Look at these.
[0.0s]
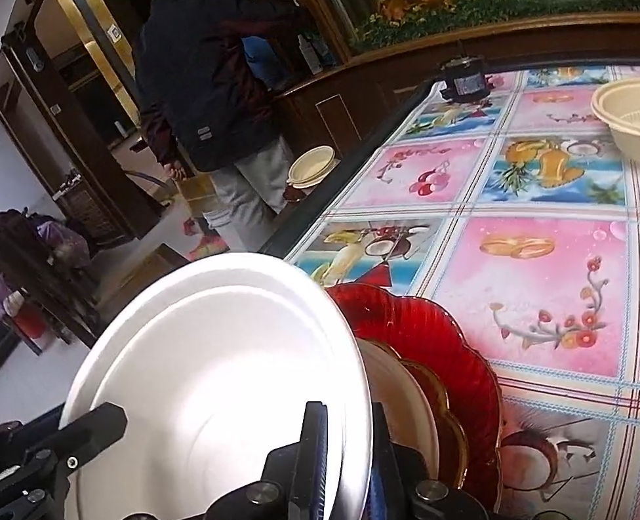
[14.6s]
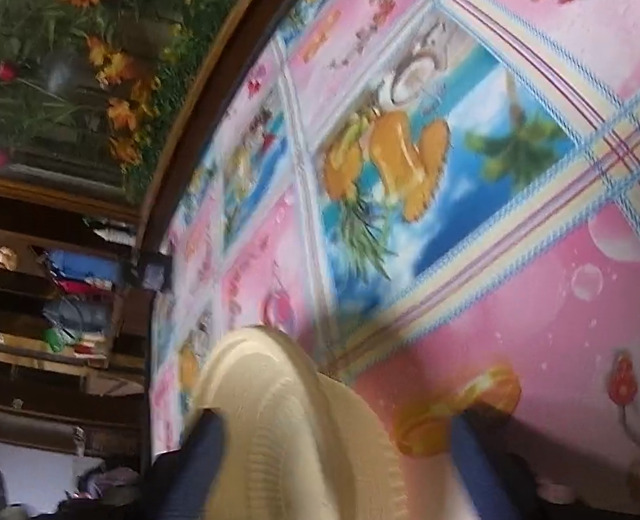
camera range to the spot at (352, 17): 10 inches
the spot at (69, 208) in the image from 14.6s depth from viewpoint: 52 inches
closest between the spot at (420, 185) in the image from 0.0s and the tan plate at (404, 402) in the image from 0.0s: the tan plate at (404, 402) in the image from 0.0s
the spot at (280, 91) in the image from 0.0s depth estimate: 57 inches
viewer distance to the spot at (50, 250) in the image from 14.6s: 59 inches
